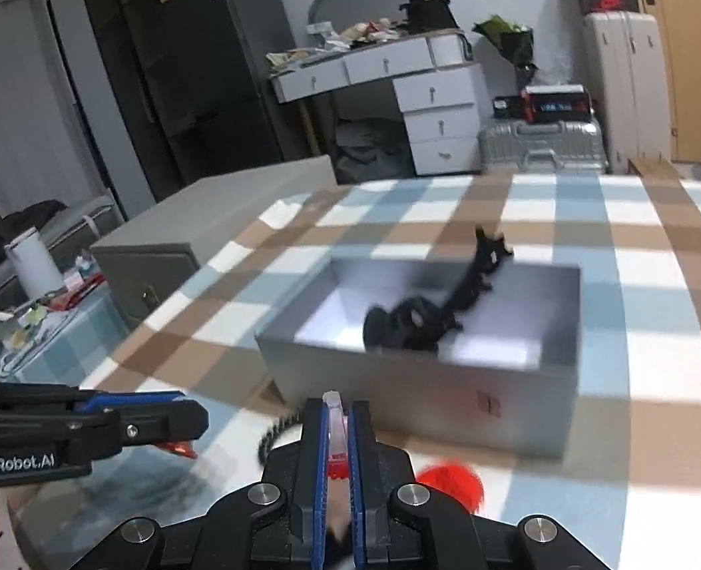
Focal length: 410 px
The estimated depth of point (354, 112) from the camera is 86.7 in.
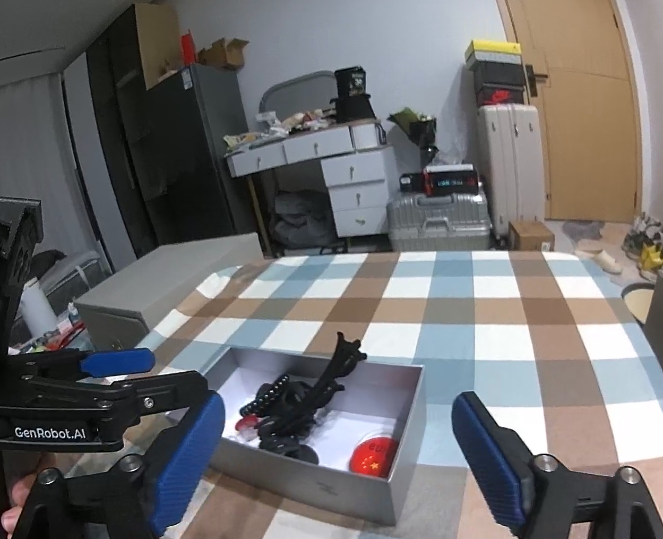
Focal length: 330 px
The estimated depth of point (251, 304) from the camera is 20.4 in.
